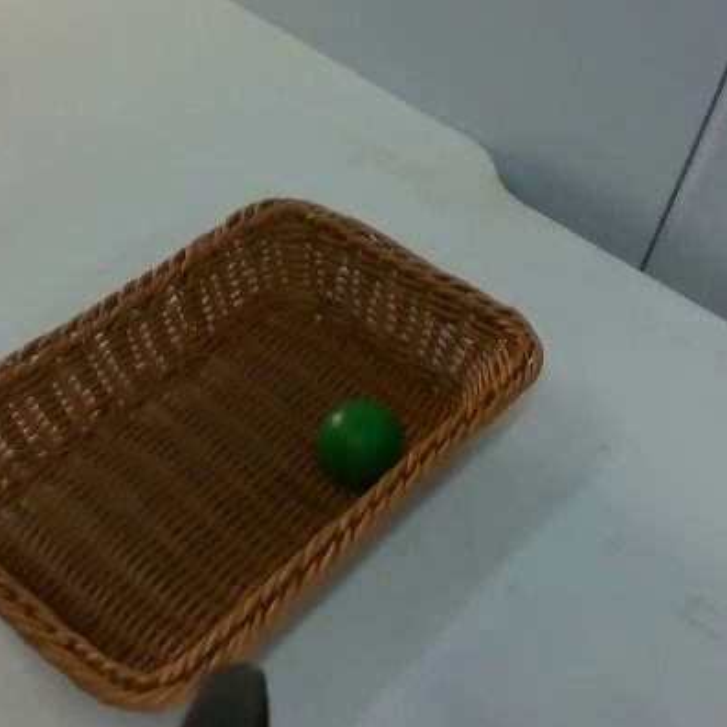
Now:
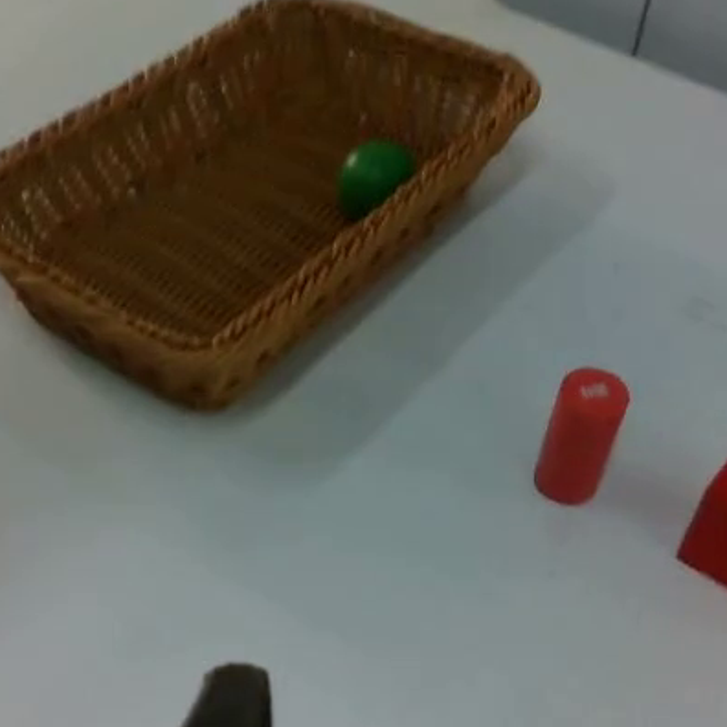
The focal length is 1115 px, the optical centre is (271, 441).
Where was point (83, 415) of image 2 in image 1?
[14, 707]
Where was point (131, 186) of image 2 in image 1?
[94, 410]
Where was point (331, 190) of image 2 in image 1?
[311, 433]
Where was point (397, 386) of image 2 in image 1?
[364, 691]
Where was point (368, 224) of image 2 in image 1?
[345, 525]
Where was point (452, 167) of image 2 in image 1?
[442, 449]
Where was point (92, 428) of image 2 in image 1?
[23, 726]
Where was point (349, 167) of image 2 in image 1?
[332, 425]
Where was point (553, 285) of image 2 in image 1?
[541, 567]
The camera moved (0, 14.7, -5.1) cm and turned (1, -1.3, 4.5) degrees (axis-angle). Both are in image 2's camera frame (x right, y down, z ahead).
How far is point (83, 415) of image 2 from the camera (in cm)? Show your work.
In image 1: (14, 707)
Lens distortion: small
Without the rotation = (14, 707) rotated by (-1, 1.3, -4.5) degrees = (62, 745)
Parallax in y = 745 - 415 = 330 px
Pixels from centre = 745 - 441 = 304 px
Depth = (focal length · move down - pixels from centre · move ahead) / parallax = (1115 · 14.7 - 304 · (-5.1)) / 330 = (16390.5 - (-1550.4)) / 330 = 17940.9 / 330 = 54.4 cm
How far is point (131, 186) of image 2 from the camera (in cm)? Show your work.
In image 1: (94, 410)
Lens distortion: small
Without the rotation = (94, 410) rotated by (-1, 1.3, -4.5) degrees = (119, 442)
Parallax in y = 442 - 186 = 256 px
Pixels from centre = 442 - 441 = 1 px
Depth = (focal length · move down - pixels from centre · move ahead) / parallax = (1115 · 14.7 - 1 · (-5.1)) / 256 = (16390.5 - (-5.1)) / 256 = 16395.6 / 256 = 64.0 cm
